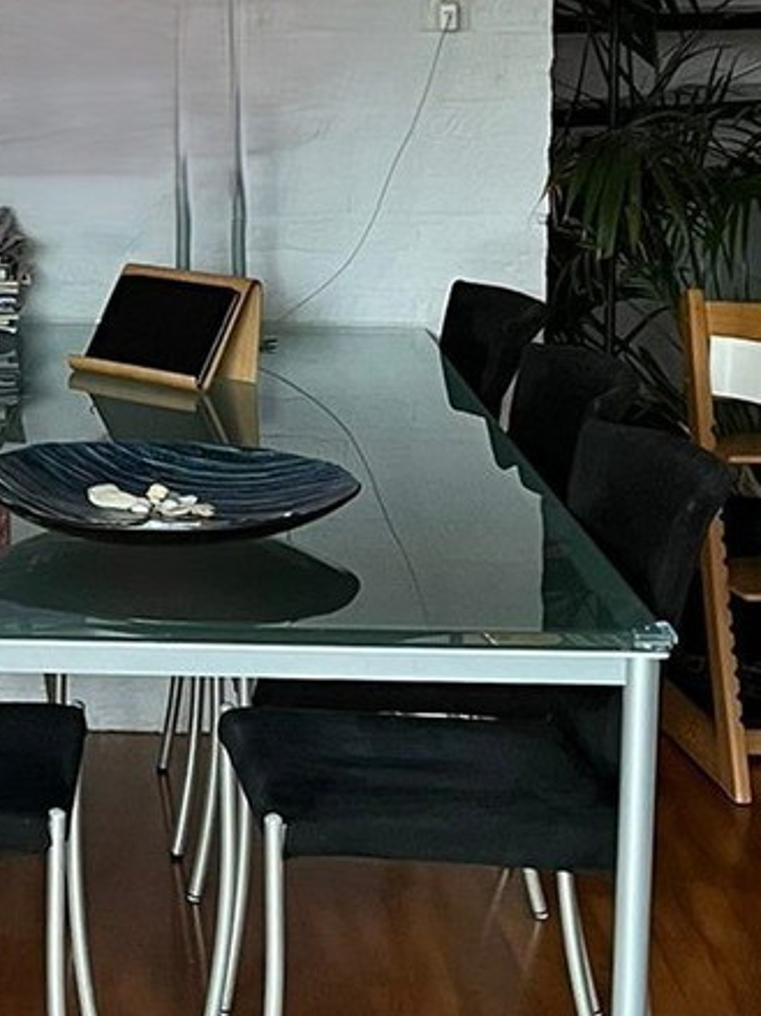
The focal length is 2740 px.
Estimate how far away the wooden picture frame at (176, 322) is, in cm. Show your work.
Endpoints: (70, 362), (258, 361)
Real span ≈ 28.5 cm
Apparent span = √((258 − 70)² + (362 − 361)²) = 188 px
Distance = focal length × real span / apparent span = 2740 × 28.5 / 188 = 415.4 cm
